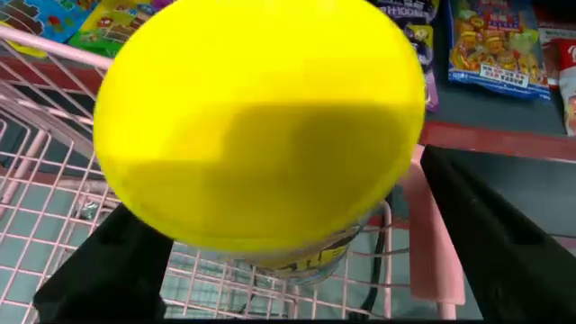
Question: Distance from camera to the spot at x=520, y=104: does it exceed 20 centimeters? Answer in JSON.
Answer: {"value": true}

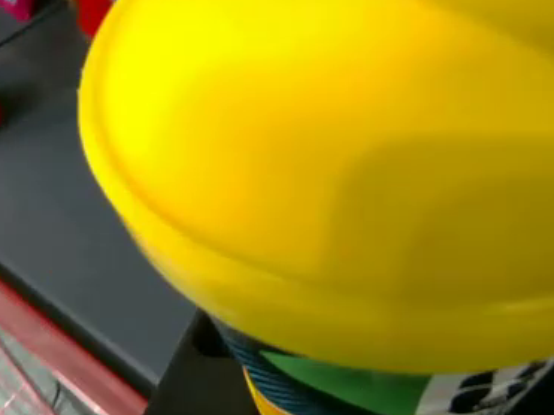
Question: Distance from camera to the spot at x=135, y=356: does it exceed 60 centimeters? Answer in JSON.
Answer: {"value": false}

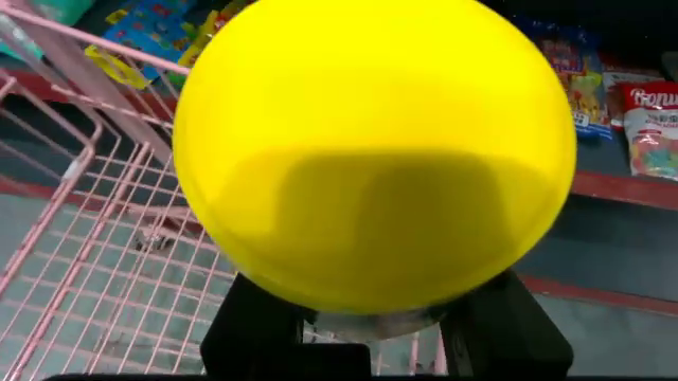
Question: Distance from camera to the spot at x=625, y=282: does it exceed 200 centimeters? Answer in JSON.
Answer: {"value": false}

